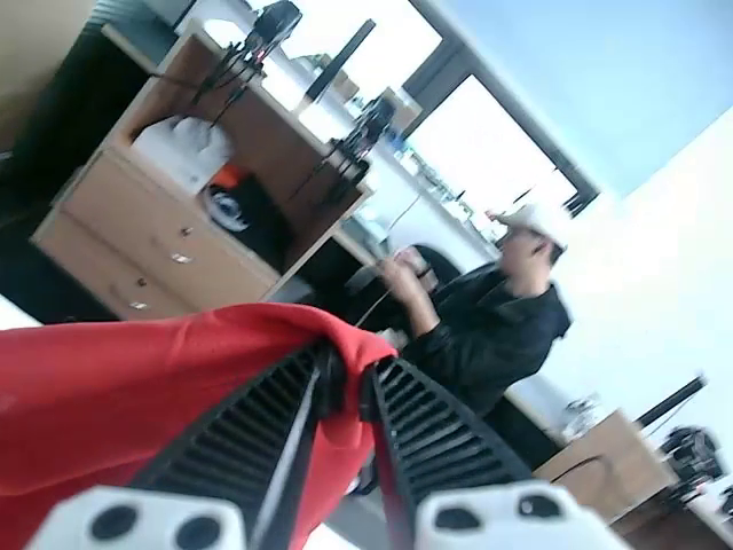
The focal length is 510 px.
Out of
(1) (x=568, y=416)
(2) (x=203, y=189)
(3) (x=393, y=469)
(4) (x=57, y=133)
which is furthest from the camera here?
(1) (x=568, y=416)

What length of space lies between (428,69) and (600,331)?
1.542m

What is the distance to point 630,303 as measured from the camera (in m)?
2.555

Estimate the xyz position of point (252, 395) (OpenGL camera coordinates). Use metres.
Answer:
(-0.026, -0.025, -0.108)

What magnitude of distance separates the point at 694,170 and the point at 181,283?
229.7 cm

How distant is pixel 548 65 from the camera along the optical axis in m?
2.342

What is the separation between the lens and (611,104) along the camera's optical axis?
2.356 metres

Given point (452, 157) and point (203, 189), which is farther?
point (452, 157)

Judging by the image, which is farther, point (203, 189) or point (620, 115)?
point (620, 115)

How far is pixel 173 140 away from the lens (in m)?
1.324

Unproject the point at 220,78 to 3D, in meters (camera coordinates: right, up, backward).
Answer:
(-0.432, 0.545, -1.434)

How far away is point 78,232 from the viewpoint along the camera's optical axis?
4.237 feet

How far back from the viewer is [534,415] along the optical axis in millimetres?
1984

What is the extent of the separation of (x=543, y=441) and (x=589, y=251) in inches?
40.17

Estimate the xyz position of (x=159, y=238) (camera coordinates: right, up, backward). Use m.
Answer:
(-0.530, 0.089, -1.266)

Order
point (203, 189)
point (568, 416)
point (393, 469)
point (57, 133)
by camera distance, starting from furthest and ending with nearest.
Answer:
point (568, 416)
point (57, 133)
point (203, 189)
point (393, 469)

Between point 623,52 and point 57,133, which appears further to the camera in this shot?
point 623,52

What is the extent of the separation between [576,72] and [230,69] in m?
1.628

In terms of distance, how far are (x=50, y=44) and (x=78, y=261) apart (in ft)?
1.893

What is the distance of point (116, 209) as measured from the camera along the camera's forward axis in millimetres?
1252

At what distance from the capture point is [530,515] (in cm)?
7.5

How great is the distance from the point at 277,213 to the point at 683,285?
6.662 feet

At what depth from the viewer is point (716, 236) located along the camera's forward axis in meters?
2.438
